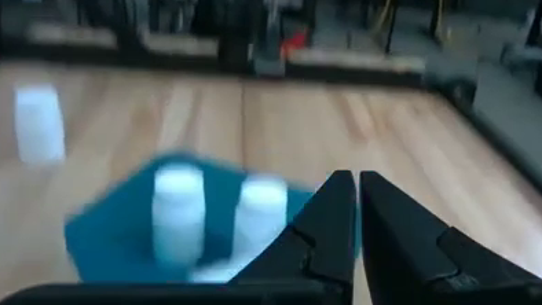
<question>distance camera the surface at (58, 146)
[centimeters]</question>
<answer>48.0 cm.</answer>
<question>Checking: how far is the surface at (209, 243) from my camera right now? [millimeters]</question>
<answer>398 mm.</answer>
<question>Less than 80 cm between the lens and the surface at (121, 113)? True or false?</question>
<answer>True.</answer>
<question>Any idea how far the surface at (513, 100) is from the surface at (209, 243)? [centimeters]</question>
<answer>343.6 cm.</answer>
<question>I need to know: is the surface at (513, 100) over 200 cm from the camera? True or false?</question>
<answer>True.</answer>
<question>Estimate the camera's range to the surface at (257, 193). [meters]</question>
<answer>0.343 m.</answer>
